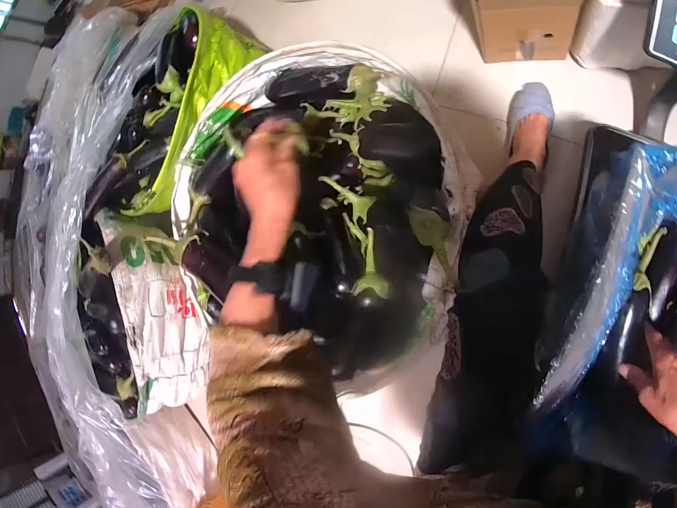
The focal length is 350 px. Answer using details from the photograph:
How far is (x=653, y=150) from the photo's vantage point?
0.215 meters

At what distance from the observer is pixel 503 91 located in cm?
60.6

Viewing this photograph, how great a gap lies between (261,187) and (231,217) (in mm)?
270

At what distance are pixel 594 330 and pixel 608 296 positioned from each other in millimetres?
38

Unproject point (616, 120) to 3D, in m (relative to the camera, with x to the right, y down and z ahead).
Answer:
(0.558, -0.287, 0.499)

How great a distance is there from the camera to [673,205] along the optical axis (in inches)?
9.58

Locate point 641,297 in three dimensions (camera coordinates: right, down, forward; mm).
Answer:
(356, 52, 291)

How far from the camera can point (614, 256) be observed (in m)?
0.242

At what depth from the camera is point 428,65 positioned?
26.92 inches

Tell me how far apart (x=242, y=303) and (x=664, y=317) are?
1.752 ft

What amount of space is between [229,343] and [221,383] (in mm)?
41

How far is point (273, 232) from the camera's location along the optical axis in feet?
1.247

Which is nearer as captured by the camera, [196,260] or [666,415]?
[666,415]

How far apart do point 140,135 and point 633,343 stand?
3.522ft

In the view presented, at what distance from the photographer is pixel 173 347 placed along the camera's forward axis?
752mm

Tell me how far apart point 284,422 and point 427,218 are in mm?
265

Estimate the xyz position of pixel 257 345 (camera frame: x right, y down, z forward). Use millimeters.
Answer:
(-82, 89, 327)

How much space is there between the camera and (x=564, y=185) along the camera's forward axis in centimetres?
55.9

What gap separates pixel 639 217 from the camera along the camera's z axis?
0.789 feet
